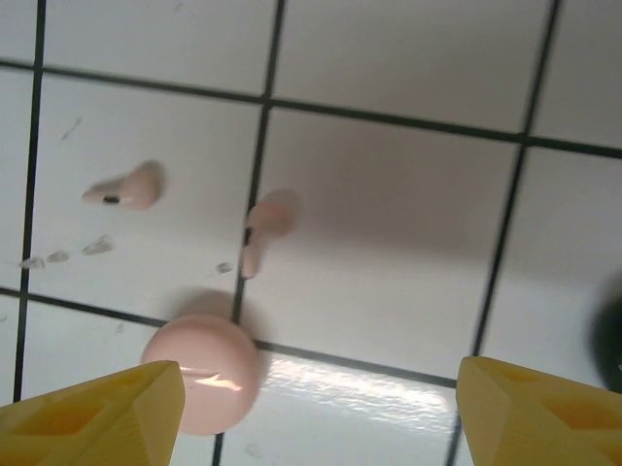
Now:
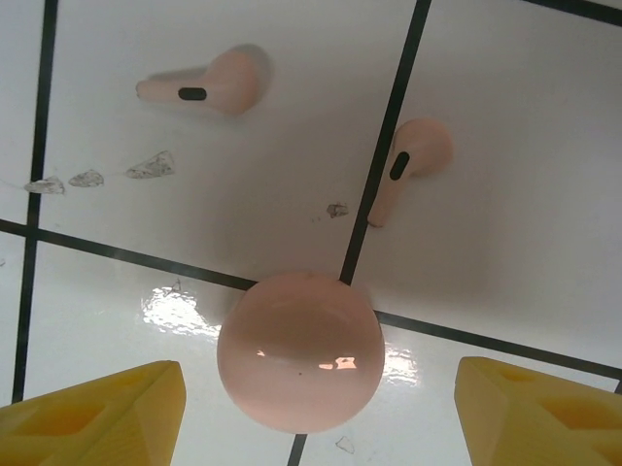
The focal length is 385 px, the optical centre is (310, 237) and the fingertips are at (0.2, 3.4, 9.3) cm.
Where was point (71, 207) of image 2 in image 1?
[48, 276]
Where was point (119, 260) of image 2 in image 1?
[81, 312]
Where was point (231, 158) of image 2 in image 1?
[148, 236]
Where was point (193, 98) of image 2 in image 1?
[113, 201]
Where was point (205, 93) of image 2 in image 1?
[119, 198]
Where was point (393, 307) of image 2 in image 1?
[267, 336]
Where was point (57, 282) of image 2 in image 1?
[41, 331]
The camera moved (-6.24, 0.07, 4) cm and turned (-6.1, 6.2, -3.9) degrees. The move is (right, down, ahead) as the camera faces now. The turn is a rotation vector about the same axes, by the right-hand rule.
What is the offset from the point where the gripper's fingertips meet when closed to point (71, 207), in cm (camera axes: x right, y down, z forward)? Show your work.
Same point in image 1: (48, 276)
Lens distortion: small
Corrected for the turn = (48, 276) rotated by (6.1, -6.2, 3.9) degrees = (-18, 216)
Disparity in x = -18 - 71 = -89 px
Pixels from centre = -18 - 310 = -328 px
Depth = (focal length * move right - pixels from centre * move ahead) / disparity = (385 * (-6.24) - (-328) * 4) / (-89) = (-2402.4 - (-1312)) / (-89) = -1090.4 / (-89) = 12.3 cm
Right of the camera = (x - centre x) * depth / focal length = (71 - 310) * 12.3 / 385 = -7.6 cm
Down from the camera = (y - centre y) * depth / focal length = (207 - 237) * 12.3 / 385 = -1.0 cm
From the fingertips = (right, down, depth) - fingertips = (-7.6, -1.0, 12.3) - (0.2, 3.4, 9.3) = (-7.8, -4.4, 3.0) cm
If I closed now, would that point be between the fingertips? no
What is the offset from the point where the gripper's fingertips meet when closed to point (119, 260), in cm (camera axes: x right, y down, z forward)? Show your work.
Same point in image 1: (81, 312)
Lens distortion: small
Corrected for the turn = (81, 312) rotated by (6.1, -6.2, 3.9) degrees = (21, 256)
Disparity in x = 21 - 119 = -98 px
Pixels from centre = 21 - 310 = -289 px
Depth = (focal length * move right - pixels from centre * move ahead) / disparity = (385 * (-6.24) - (-289) * 4) / (-98) = (-2402.4 - (-1156)) / (-98) = -1246.4 / (-98) = 12.7 cm
Right of the camera = (x - centre x) * depth / focal length = (119 - 310) * 12.7 / 385 = -6.3 cm
Down from the camera = (y - centre y) * depth / focal length = (260 - 237) * 12.7 / 385 = 0.8 cm
From the fingertips = (right, down, depth) - fingertips = (-6.3, 0.8, 12.7) - (0.2, 3.4, 9.3) = (-6.5, -2.6, 3.4) cm
If I closed now, would that point be between the fingertips? no
